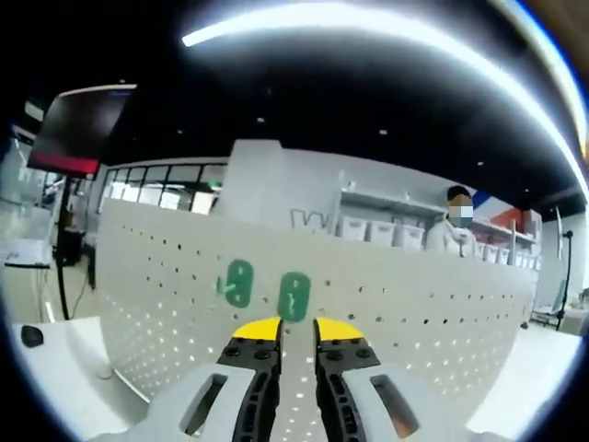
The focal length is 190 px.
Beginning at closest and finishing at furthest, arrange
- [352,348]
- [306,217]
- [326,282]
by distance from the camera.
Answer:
[352,348]
[326,282]
[306,217]

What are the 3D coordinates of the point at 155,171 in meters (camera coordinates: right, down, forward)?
(-3.546, -1.390, 3.751)

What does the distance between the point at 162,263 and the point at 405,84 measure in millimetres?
2354

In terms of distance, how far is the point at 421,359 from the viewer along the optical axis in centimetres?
13.4

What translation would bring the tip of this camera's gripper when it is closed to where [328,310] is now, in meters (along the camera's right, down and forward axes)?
(0.014, 0.015, 0.026)

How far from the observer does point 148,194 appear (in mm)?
3673

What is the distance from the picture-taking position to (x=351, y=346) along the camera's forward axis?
0.073 metres

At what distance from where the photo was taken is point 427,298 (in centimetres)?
14.2

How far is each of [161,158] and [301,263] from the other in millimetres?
5139

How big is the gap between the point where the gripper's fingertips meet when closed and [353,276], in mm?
46

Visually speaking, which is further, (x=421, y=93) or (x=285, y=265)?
(x=421, y=93)

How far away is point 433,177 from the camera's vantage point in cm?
261.0

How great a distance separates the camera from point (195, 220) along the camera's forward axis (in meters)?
0.178

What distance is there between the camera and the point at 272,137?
2798mm

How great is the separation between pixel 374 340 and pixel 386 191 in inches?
113.11

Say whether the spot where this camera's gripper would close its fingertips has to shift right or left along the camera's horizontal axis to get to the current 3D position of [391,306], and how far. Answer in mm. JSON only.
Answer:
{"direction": "right", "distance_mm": 71}

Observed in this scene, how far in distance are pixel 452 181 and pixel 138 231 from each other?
3915 mm

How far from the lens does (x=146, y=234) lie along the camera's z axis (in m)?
0.188

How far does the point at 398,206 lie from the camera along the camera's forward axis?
2243mm

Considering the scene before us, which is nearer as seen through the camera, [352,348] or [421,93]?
[352,348]

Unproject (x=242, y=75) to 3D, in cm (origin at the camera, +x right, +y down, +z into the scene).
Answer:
(-63.4, -174.9, 166.2)

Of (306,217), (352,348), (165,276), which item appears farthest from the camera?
(306,217)

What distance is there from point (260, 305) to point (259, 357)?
0.335 feet

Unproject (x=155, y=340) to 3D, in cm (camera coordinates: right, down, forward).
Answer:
(-18.9, 14.9, 17.3)

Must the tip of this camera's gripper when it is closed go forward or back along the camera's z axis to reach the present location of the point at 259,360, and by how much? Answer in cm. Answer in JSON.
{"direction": "back", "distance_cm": 6.7}

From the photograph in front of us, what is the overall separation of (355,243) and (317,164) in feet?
9.378

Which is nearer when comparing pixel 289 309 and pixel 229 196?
pixel 289 309
